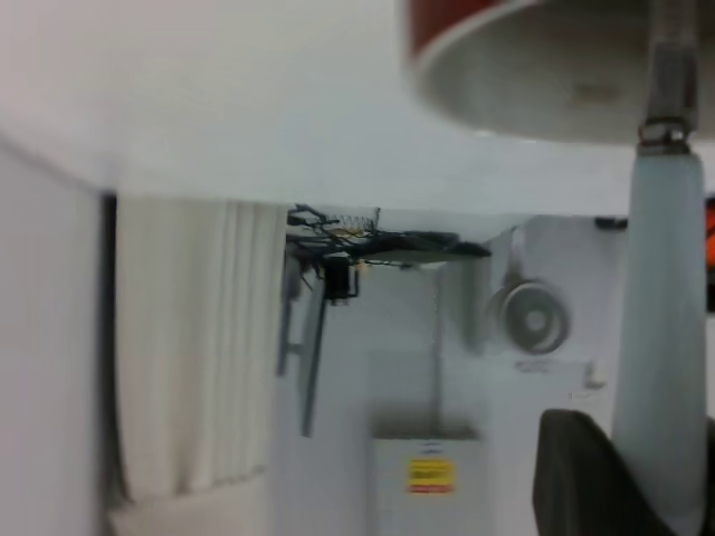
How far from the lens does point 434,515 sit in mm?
2206

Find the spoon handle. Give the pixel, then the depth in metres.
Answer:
(665, 313), 0.107 metres

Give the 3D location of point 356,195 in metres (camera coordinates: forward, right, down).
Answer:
(0.640, 0.005, -0.074)

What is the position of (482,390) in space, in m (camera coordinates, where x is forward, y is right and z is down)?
(2.273, 0.435, 0.387)

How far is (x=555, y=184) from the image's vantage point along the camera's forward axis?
0.576m

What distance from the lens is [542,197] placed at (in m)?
0.624

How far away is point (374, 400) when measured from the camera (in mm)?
2212

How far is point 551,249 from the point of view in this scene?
2.004m

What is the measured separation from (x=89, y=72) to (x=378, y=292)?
75.37 inches

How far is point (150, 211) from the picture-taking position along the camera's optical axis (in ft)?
2.422

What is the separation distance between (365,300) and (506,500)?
798 mm

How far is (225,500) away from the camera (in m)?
0.779

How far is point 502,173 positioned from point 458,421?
1820 mm

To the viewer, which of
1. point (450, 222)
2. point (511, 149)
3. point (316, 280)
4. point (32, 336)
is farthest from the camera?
point (316, 280)

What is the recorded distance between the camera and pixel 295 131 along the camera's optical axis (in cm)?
44.1

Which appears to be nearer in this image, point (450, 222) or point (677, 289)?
point (677, 289)

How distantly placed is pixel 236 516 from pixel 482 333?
64.16 inches

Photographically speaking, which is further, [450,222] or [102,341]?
[450,222]
